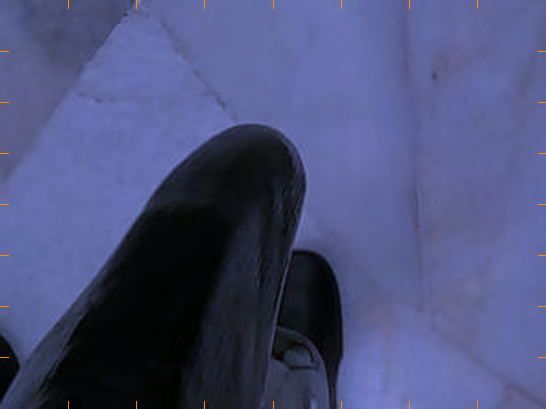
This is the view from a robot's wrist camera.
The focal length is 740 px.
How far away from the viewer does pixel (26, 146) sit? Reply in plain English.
Relative to the camera, pixel (26, 146) sits at a depth of 26.6 inches.

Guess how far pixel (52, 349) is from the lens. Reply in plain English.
From where the picture was taken, pixel (52, 349) is about 2.6 inches away.

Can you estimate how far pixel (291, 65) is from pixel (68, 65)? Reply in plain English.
Between pixel (68, 65) and pixel (291, 65), the distance is 7.7 inches.

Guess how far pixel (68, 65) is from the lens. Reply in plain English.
Pixel (68, 65) is at a depth of 26.4 inches.

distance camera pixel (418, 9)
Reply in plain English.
Relative to the camera, pixel (418, 9) sits at a depth of 24.6 inches.

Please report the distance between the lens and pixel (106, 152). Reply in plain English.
The depth of pixel (106, 152) is 26.2 inches.

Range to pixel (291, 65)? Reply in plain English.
Pixel (291, 65) appears at a camera distance of 25.3 inches.

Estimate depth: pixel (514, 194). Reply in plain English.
The estimated depth of pixel (514, 194) from the camera is 24.4 inches.

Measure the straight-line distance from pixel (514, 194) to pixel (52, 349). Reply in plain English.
In the real scene, pixel (514, 194) and pixel (52, 349) are separated by 23.6 inches, point to point.

